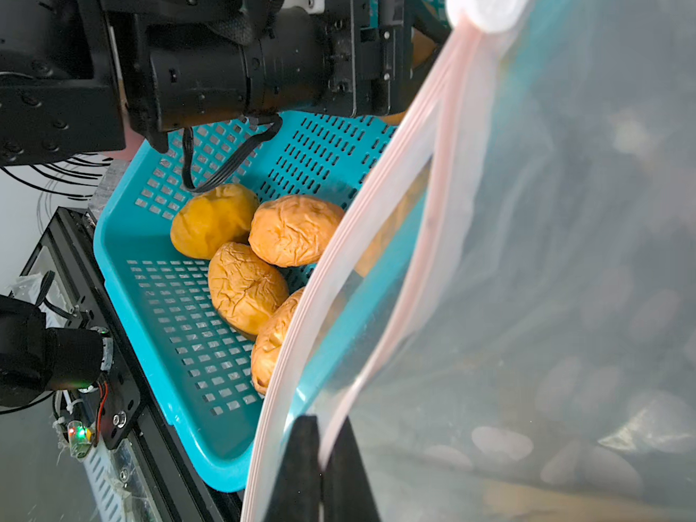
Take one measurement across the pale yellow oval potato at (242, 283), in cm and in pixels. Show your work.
Real size ≈ 5.2 cm
Opposite edges: (220, 313), (262, 260)
Apparent size = √((262 − 220)² + (313 − 260)²) = 68 px
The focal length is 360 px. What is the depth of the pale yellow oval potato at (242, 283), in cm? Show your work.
Depth = focal length × real size / apparent size = 360 × 5.2 / 68 = 27.5 cm
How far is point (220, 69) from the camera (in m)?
0.167
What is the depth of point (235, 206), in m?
0.327
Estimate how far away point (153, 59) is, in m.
0.153
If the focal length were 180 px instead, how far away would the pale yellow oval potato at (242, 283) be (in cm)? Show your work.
Depth = focal length × real size / apparent size = 180 × 5.2 / 68 = 13.8 cm
